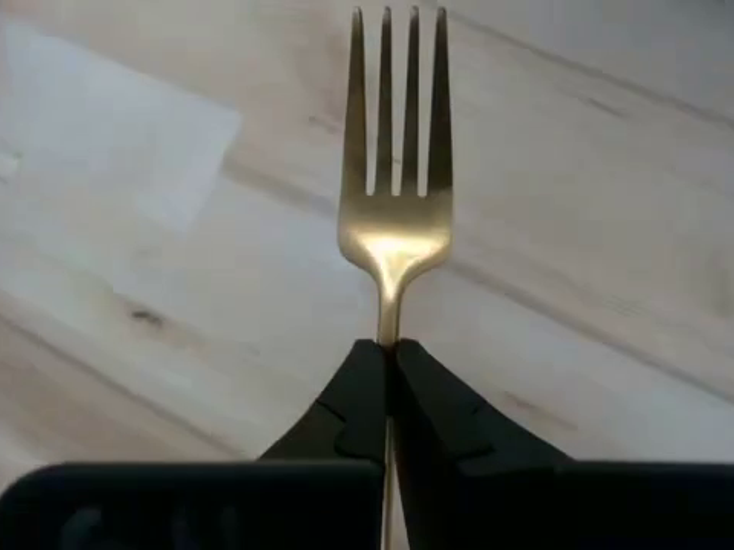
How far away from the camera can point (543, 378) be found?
0.138 m

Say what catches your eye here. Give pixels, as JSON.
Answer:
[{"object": "gold fork", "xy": [396, 223]}]

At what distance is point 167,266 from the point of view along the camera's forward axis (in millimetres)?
155

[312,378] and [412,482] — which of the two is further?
[312,378]

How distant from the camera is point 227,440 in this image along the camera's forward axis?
0.483 feet

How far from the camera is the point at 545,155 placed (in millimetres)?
144

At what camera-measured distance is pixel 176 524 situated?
34 millimetres

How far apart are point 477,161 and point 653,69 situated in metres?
0.054

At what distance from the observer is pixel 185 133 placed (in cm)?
15.8

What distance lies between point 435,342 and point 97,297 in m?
0.109

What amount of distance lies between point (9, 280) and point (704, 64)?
22.4 cm

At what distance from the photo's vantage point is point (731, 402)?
0.132 metres

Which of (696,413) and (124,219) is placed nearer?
(696,413)

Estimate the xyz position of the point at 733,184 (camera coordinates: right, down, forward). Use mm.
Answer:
(98, -24, 137)

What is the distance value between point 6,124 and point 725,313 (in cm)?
23.2

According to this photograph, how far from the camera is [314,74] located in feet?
0.507

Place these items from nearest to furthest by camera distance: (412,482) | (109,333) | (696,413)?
1. (412,482)
2. (696,413)
3. (109,333)

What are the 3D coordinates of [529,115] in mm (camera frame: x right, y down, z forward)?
(47, -46, 145)
